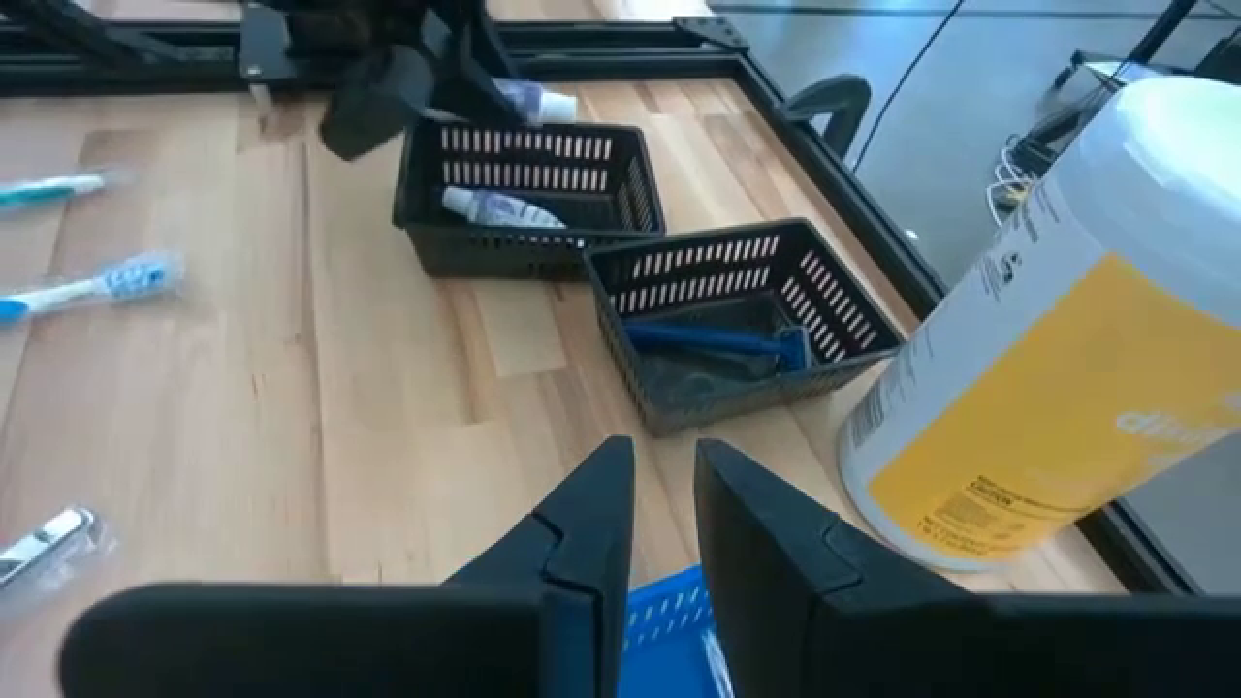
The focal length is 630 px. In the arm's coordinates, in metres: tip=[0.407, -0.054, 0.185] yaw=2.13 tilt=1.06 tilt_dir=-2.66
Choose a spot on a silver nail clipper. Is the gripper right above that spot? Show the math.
Silver nail clipper: at (59, 530)
Spot straight below the gripper: below the picture
Error right in the picture ≈ -0.222 m
Error up in the picture ≈ 0.054 m
Picture right, in the arm's axes = (cos(yaw), sin(yaw)) = (cos(2.13), sin(2.13)) = (-0.531, 0.848)
Picture up, in the arm's axes = (-sin(yaw), cos(yaw)) = (-0.848, -0.531)
Move = error right × picture right + error up × picture up = -0.222 × (-0.531, 0.848) + 0.054 × (-0.848, -0.531) = (0.072, -0.217) m
Target = tip + move = (0.407, -0.054) + (0.072, -0.217) = (0.479, -0.271) m
Length of the move = √(0.072² + (-0.217)²) = 0.229 m
Lined up (within 0.02 m)? 0.229 ≥ 0.02, so no
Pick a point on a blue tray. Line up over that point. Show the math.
Blue tray: at (666, 669)
Spot straight below the gripper: below the picture
Error right in the picture ≈ 0.038 m
Error up in the picture ≈ 0.012 m
Picture right, in the arm's axes = (cos(yaw), sin(yaw)) = (cos(2.13), sin(2.13)) = (-0.531, 0.848)
Picture up, in the arm's axes = (-sin(yaw), cos(yaw)) = (-0.848, -0.531)
Move = error right × picture right + error up × picture up = 0.038 × (-0.531, 0.848) + 0.012 × (-0.848, -0.531) = (-0.030, 0.026) m
Target = tip + move = (0.407, -0.054) + (-0.030, 0.026) = (0.377, -0.028) m
Length of the move = √((-0.030)² + 0.026²) = 0.040 m
Already lined up (within 0.02 m)? 0.040 ≥ 0.02, so no
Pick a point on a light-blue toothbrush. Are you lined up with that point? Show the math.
Light-blue toothbrush: at (144, 274)
Spot straight below the gripper: below the picture
Error right in the picture ≈ -0.254 m
Error up in the picture ≈ 0.201 m
Picture right, in the arm's axes = (cos(yaw), sin(yaw)) = (cos(2.13), sin(2.13)) = (-0.531, 0.848)
Picture up, in the arm's axes = (-sin(yaw), cos(yaw)) = (-0.848, -0.531)
Move = error right × picture right + error up × picture up = -0.254 × (-0.531, 0.848) + 0.201 × (-0.848, -0.531) = (-0.036, -0.322) m
Target = tip + move = (0.407, -0.054) + (-0.036, -0.322) = (0.371, -0.376) m
Length of the move = √((-0.036)² + (-0.322)²) = 0.324 m
Lined up (within 0.02 m)? 0.324 ≥ 0.02, so no
